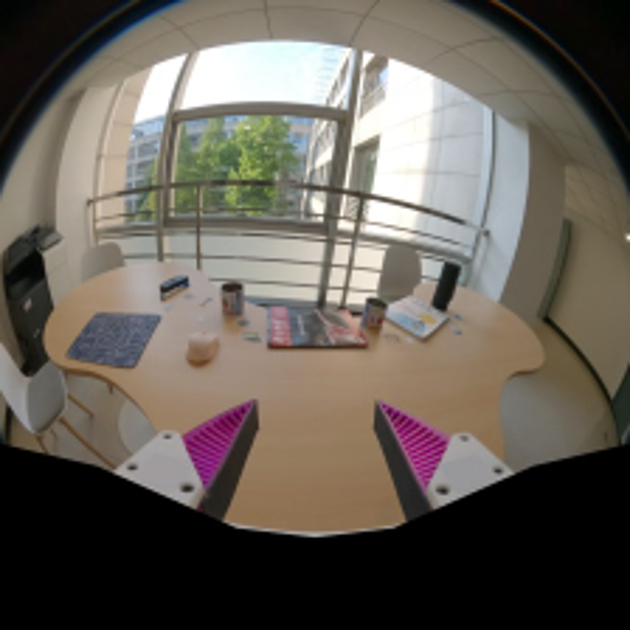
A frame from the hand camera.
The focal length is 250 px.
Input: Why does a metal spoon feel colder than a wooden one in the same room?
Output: Metal conducts heat away from your hand faster than wood does.
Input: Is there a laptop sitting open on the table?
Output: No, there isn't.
Input: Of point (451, 144) and the point seen at (203, 347), which one is farther from the camera?
Output: Point (451, 144).
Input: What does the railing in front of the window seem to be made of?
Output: Metal
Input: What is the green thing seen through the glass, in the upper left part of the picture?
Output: It is a leafy tree.
